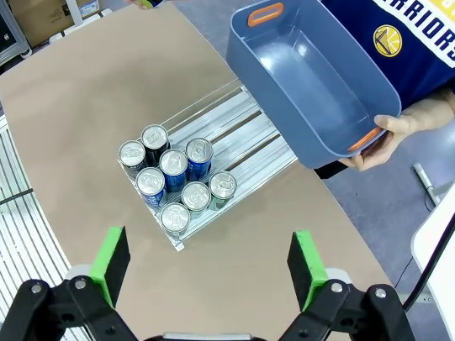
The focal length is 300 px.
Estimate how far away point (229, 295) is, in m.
0.60
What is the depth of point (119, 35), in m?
0.81
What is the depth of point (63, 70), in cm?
75.9
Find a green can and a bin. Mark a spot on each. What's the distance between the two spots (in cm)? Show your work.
Green can: pixel (222, 184), depth ≈ 53.7 cm
Bin: pixel (306, 70), depth ≈ 53.2 cm
Difference across the image ≈ 26.4 cm
Depth difference = 53.7 - 53.2 = 0.5 cm
Total distance = sqrt(difference across the image^2 + depth difference^2) = sqrt(26.4^2 + 0.5^2) = 26.4 cm
